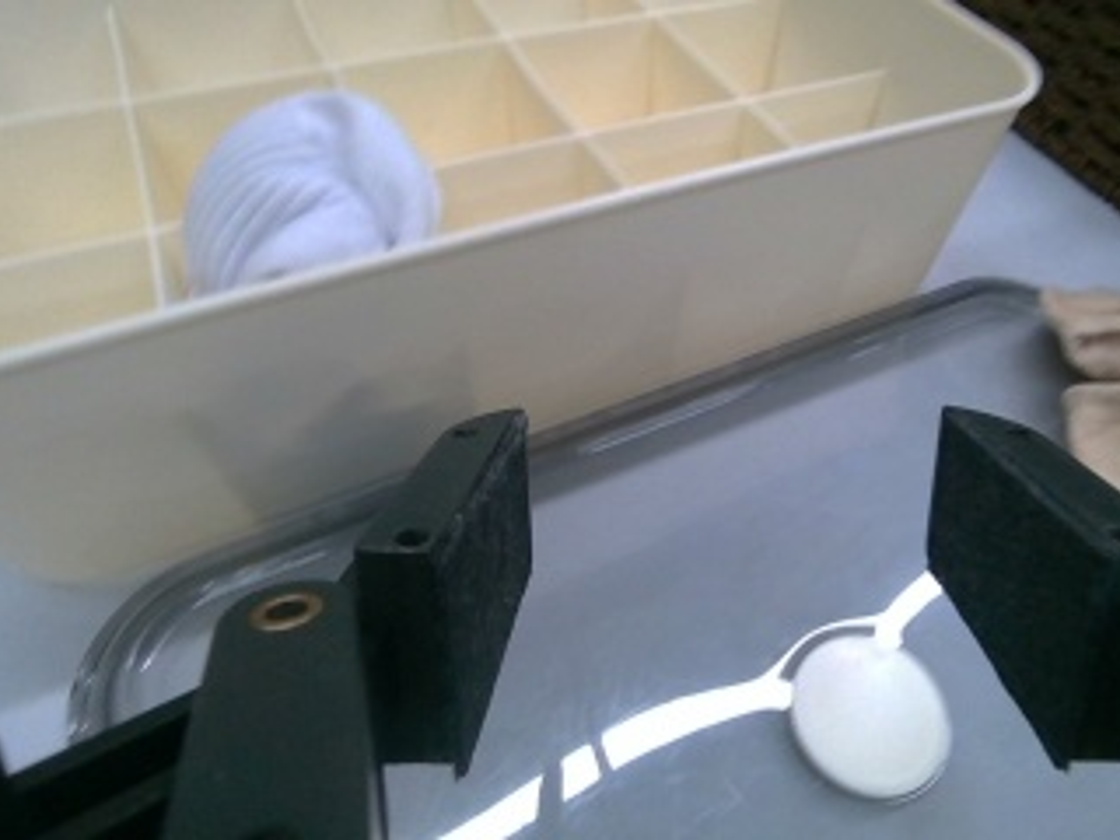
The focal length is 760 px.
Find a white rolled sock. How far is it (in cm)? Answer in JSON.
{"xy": [309, 190], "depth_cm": 17.2}
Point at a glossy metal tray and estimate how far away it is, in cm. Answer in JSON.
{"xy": [701, 526], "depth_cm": 20.0}
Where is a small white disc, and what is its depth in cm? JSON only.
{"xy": [869, 719], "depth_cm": 16.5}
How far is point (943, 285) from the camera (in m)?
0.26
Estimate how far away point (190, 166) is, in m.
0.23
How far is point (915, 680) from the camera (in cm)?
17.1
